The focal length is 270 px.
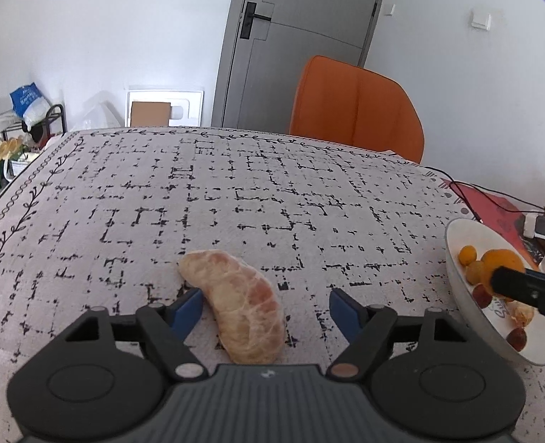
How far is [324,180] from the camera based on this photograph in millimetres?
320

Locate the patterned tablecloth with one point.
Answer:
(234, 191)

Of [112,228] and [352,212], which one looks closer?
[112,228]

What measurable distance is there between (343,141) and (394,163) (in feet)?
0.924

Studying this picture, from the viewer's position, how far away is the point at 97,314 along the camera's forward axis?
0.256 ft

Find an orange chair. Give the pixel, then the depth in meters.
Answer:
(355, 106), 0.689 meters

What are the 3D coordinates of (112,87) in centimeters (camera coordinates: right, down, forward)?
(-94.1, -80.4, 121.4)

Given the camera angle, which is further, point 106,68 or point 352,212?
point 106,68

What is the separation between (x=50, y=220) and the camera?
174mm

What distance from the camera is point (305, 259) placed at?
0.208m

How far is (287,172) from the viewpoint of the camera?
31.5 centimetres

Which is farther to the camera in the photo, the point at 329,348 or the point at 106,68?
the point at 106,68

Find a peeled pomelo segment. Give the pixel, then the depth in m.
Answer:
(240, 302), 0.130 m

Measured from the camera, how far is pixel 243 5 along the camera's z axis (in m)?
1.085

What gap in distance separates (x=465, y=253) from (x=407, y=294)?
0.351 feet

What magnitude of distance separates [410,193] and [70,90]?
180.5 cm

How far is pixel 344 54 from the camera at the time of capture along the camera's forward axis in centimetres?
137.8

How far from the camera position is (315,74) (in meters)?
0.580

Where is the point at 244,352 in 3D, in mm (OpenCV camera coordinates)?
(-14, 64, 119)

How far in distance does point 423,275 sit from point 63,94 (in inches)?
74.80
